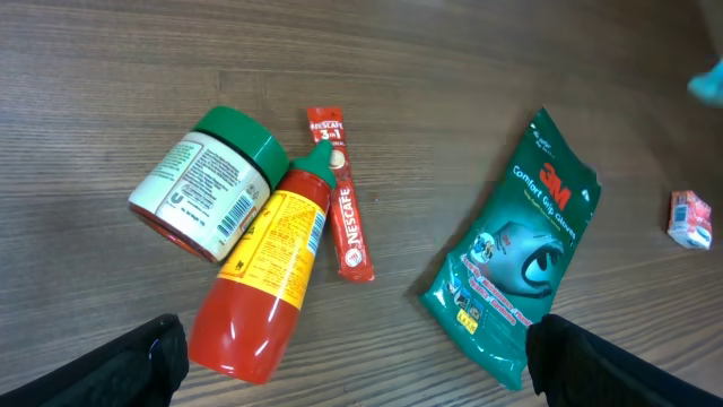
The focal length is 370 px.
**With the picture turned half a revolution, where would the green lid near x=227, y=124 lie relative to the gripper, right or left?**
right

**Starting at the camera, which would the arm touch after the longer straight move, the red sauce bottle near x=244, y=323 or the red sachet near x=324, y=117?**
the red sachet

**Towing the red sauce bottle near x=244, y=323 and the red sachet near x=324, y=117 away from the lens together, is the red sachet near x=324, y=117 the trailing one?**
no

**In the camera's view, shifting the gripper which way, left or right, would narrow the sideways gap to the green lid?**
left

